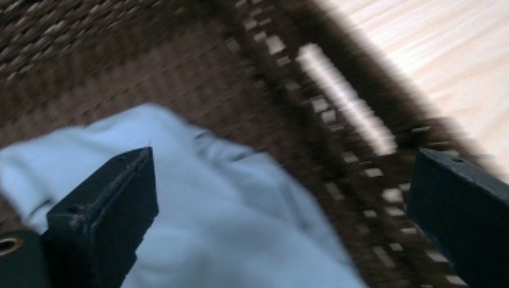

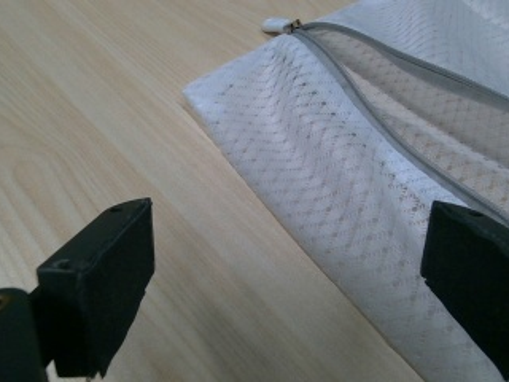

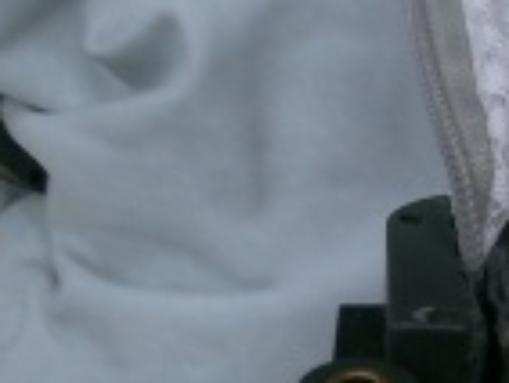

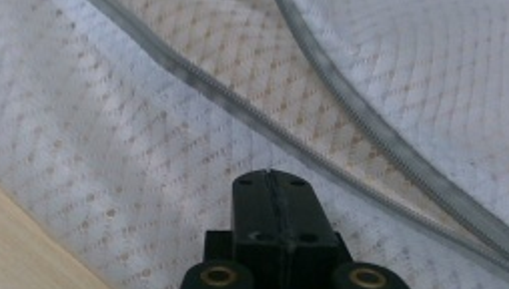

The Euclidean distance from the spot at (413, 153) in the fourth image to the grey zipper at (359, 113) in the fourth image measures 20 millimetres.
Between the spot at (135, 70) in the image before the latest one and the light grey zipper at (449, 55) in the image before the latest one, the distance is 88 millimetres.
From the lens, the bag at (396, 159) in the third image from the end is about 147 millimetres away.
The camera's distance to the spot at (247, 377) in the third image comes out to 159 millimetres.
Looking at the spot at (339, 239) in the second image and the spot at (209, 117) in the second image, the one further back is the spot at (209, 117) in the second image.
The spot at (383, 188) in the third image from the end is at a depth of 139 millimetres.
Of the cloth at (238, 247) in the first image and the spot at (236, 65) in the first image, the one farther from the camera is the spot at (236, 65) in the first image.
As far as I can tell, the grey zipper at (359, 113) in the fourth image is 135 millimetres from the camera.
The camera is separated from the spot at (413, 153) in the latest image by 125 millimetres.
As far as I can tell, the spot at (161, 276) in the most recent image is 110 millimetres from the camera.
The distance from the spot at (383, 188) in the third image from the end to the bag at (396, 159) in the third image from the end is 16 millimetres.
